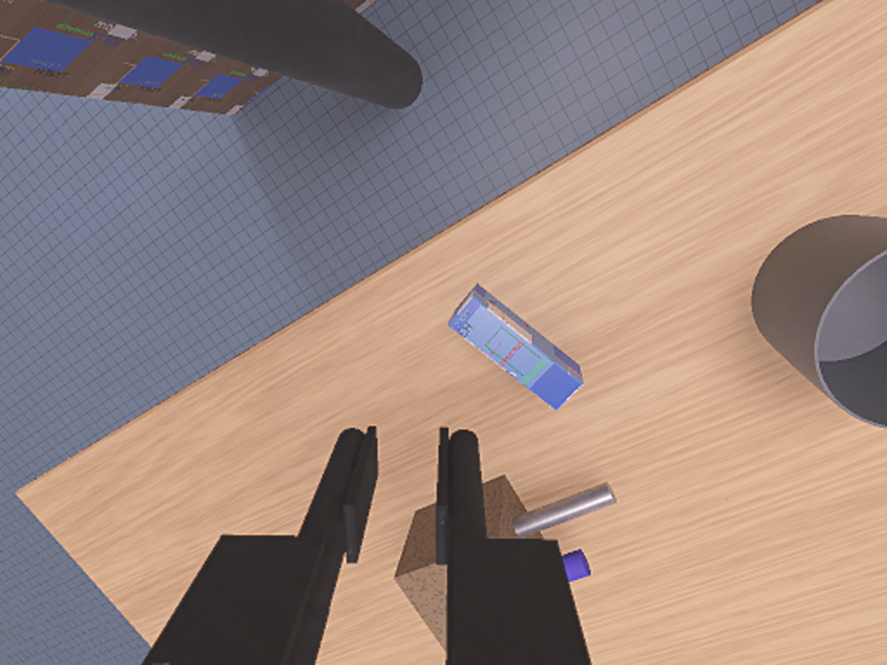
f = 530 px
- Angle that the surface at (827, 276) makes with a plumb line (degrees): 1
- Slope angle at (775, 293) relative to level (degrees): 88
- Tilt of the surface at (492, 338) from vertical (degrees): 90
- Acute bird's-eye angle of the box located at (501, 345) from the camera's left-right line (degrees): 38
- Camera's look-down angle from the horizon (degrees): 69
